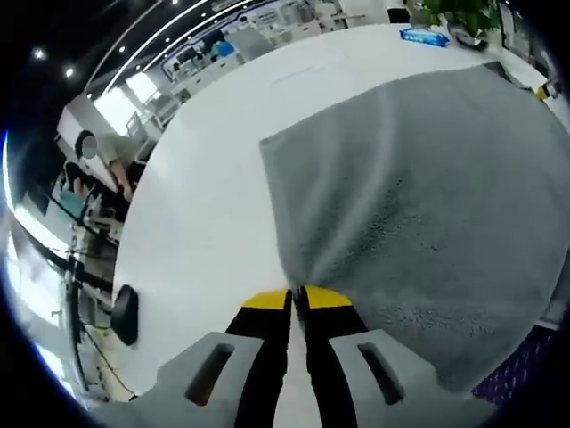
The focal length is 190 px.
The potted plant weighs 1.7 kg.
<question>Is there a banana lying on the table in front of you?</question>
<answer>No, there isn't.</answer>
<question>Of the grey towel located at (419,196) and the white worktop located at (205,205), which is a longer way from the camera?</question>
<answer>the white worktop</answer>
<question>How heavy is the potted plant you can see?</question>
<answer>The potted plant weighs 1.7 kg.</answer>
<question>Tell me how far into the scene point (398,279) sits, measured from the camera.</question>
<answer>10.4 cm</answer>
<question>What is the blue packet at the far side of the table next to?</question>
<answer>It is next to a green leafy plant.</answer>
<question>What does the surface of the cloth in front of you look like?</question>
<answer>It looks soft and fuzzy, with a few creases and rougher patches.</answer>
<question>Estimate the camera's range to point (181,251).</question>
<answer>19.7 cm</answer>
